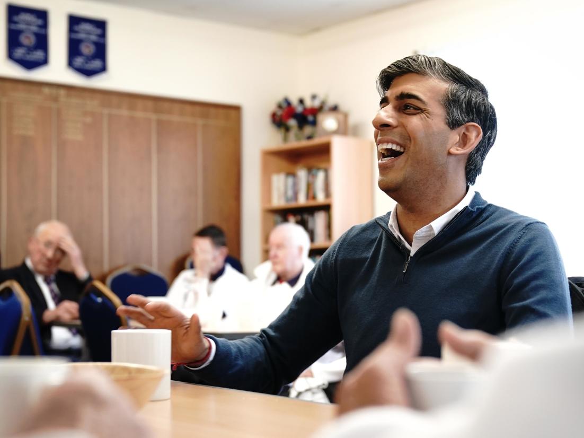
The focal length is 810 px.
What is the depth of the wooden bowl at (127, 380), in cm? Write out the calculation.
Edges: (70, 363), (142, 408)
True span ≈ 11.0 cm
Span in the image = √((142 - 70)² + (408 - 363)²) = 85 px
Distance = focal length × true span / span in the image = 810 × 11.0 / 85 = 104.8 cm
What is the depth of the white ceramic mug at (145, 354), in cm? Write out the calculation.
Edges: (151, 329), (151, 400)
True span ≈ 12.7 cm
Span in the image = 400 - 329 = 71 px
Distance = focal length × true span / span in the image = 810 × 12.7 / 71 = 144.9 cm
